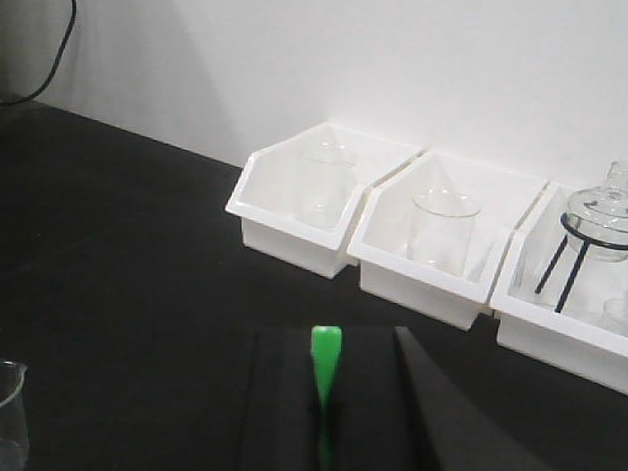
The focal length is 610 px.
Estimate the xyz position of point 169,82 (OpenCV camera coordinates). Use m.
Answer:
(-0.237, -0.252, 0.995)

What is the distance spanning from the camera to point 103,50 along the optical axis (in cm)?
104.3

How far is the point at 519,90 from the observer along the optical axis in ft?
2.36

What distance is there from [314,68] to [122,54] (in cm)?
37.6

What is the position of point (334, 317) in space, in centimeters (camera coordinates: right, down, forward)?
(2.1, 8.6, 64.2)

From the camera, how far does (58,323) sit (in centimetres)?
59.4

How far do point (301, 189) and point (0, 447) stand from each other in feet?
1.57

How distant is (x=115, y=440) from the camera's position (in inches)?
18.75

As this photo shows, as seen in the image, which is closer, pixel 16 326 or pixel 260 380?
pixel 260 380

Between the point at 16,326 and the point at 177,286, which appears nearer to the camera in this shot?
the point at 16,326

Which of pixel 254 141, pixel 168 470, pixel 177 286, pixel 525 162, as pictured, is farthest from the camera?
pixel 254 141

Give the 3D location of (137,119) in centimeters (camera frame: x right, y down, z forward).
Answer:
(-30.8, -20.3, 106.3)

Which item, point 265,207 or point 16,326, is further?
point 265,207

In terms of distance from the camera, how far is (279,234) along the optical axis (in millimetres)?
712

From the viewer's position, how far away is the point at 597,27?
656 millimetres

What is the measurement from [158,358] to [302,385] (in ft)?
1.61

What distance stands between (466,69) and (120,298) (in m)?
0.49

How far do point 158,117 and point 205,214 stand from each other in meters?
0.30

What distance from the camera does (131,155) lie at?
3.234 feet

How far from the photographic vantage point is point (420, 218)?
0.66m

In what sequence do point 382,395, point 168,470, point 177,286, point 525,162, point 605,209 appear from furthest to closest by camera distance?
point 525,162, point 177,286, point 605,209, point 168,470, point 382,395

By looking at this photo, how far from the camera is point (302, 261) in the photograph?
715 mm

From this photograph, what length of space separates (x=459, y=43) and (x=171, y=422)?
54.1 centimetres
